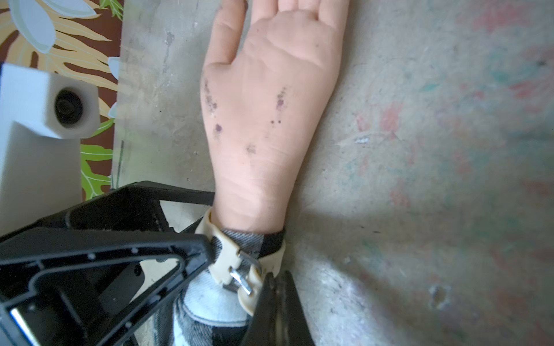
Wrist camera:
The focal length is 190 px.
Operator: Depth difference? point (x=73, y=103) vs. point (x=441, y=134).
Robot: 0.032 m
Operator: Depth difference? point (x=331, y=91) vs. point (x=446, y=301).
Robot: 0.028 m
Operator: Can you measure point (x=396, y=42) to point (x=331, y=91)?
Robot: 0.035 m
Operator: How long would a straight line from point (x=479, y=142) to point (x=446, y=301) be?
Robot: 0.061 m
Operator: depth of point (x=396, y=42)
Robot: 0.094 m
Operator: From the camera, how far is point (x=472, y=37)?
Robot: 0.077 m
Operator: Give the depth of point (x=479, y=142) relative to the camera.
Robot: 0.074 m
